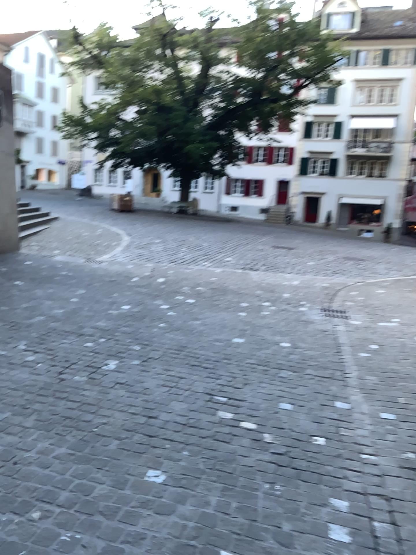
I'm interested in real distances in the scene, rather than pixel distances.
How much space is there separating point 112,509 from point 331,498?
1.05 metres

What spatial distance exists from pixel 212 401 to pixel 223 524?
1248 mm

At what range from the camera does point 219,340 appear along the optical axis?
4508mm

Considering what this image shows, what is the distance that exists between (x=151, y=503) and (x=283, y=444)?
0.95m

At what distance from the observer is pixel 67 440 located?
2.54 metres

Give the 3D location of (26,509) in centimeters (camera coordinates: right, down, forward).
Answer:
(-77, 101, 197)

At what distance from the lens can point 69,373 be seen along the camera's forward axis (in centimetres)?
345

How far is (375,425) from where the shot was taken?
3.10 metres

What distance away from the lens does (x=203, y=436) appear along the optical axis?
2.72 metres

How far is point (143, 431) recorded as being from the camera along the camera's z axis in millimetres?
2699

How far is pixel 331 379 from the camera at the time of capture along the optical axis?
12.6 feet

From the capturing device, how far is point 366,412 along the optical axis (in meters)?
3.29

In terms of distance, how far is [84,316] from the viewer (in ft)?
15.9

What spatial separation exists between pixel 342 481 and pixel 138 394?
142 cm

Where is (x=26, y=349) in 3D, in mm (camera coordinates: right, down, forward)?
(-1509, 646, 3879)

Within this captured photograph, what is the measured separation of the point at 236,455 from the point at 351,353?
2372 mm

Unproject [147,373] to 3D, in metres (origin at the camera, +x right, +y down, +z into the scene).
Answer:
(-0.46, 0.78, 3.60)
